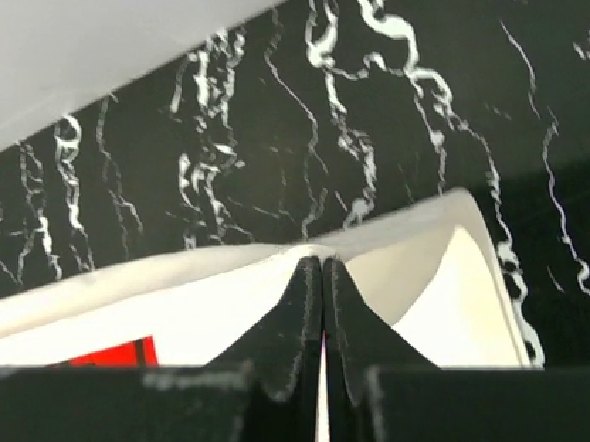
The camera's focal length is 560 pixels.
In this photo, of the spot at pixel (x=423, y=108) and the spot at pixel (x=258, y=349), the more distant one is the spot at pixel (x=423, y=108).
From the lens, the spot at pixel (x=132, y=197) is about 39 cm away.
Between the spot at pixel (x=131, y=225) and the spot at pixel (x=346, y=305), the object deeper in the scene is the spot at pixel (x=131, y=225).
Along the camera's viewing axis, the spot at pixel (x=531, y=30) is 27 cm out.
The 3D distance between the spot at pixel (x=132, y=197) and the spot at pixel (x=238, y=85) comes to 11 cm.
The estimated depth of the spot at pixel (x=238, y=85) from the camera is 35 cm.
